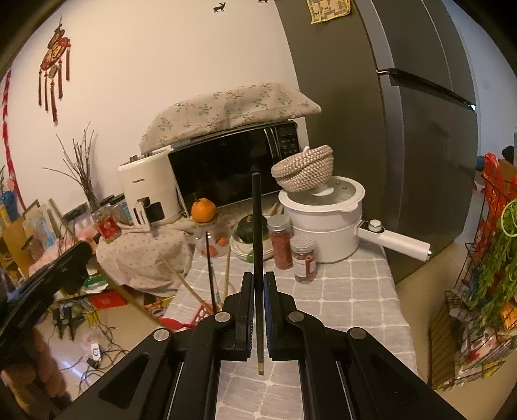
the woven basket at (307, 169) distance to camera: 17.5 in
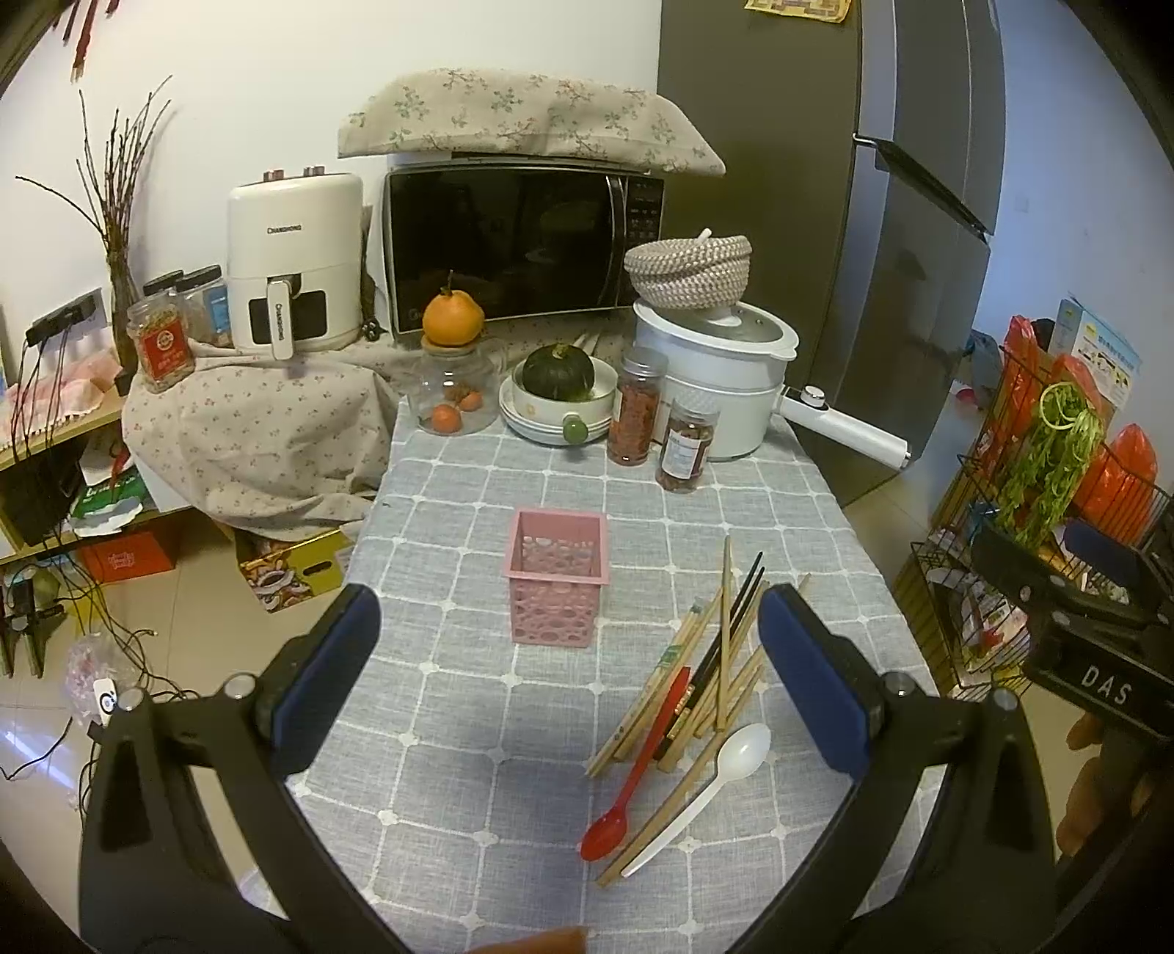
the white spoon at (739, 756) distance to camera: 11.1 in
